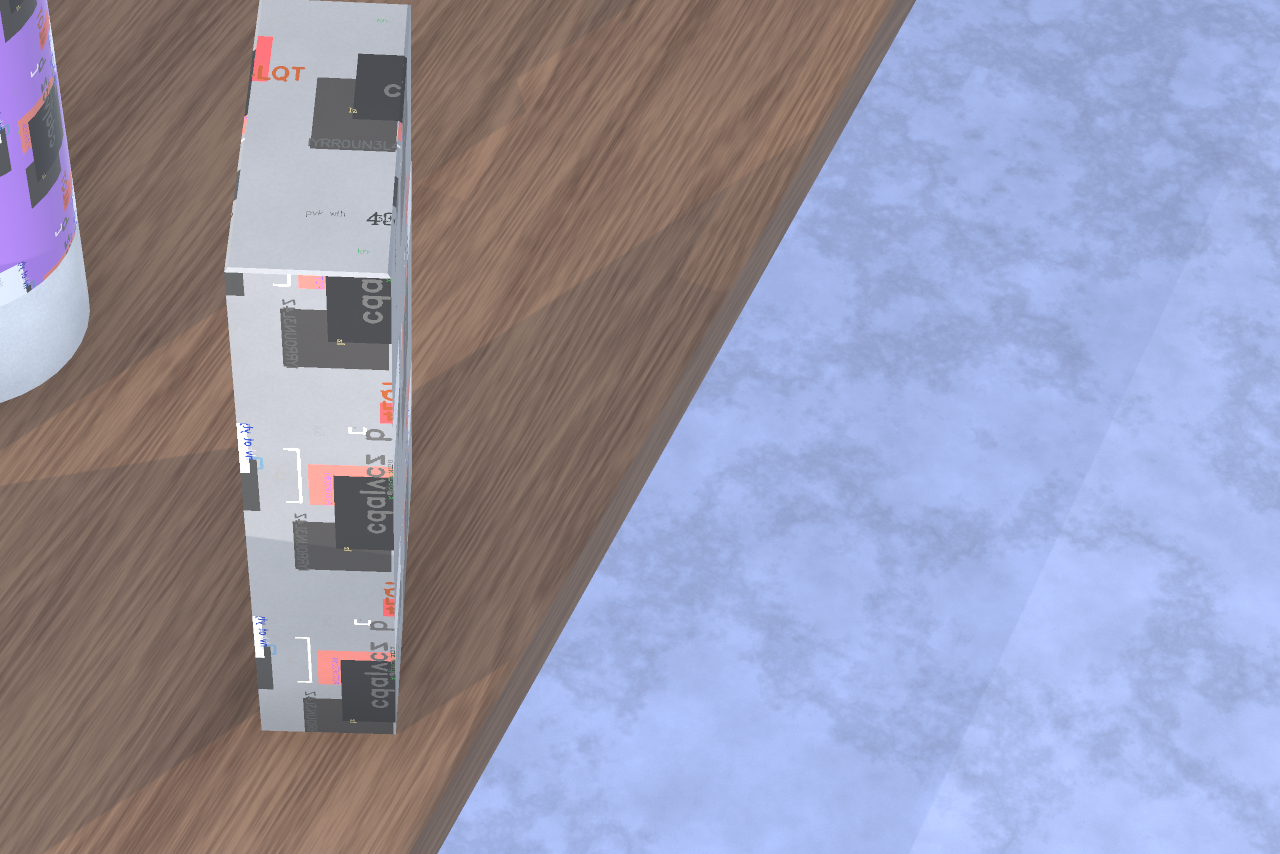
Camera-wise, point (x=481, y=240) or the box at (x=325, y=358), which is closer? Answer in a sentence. Of point (x=481, y=240) and the box at (x=325, y=358), the lower depth value goes to the box at (x=325, y=358).
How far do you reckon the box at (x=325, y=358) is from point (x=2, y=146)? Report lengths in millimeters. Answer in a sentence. The 3D distance between the box at (x=325, y=358) and point (x=2, y=146) comes to 166mm.
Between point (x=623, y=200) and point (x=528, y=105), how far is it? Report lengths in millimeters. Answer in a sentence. Point (x=623, y=200) lies at a distance from point (x=528, y=105) of about 54mm.
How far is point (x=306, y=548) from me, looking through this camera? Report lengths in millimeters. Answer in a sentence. The range from the camera to point (x=306, y=548) is 640mm.
